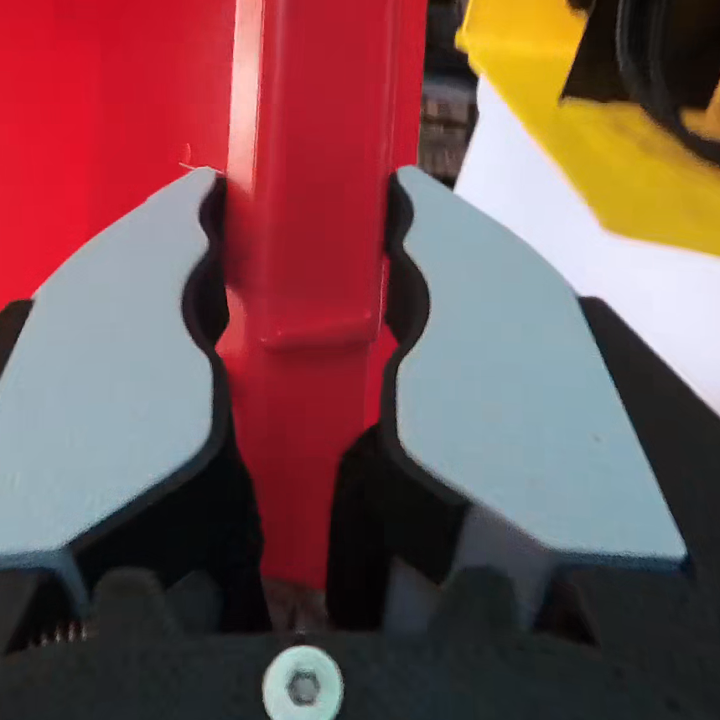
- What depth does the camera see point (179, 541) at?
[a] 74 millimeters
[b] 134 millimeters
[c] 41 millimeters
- [a]
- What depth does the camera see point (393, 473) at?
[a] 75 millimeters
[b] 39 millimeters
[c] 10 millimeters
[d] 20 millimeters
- [a]
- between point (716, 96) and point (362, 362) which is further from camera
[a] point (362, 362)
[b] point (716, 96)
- [b]
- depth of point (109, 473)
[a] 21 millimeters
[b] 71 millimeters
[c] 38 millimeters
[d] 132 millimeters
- [b]
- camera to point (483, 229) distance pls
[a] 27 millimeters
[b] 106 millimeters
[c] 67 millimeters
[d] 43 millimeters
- [b]
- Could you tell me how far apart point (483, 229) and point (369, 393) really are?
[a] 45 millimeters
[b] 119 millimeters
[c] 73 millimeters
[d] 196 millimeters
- [a]
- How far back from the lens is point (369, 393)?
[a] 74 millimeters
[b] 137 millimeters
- [b]
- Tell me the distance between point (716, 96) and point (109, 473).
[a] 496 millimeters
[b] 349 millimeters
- [b]
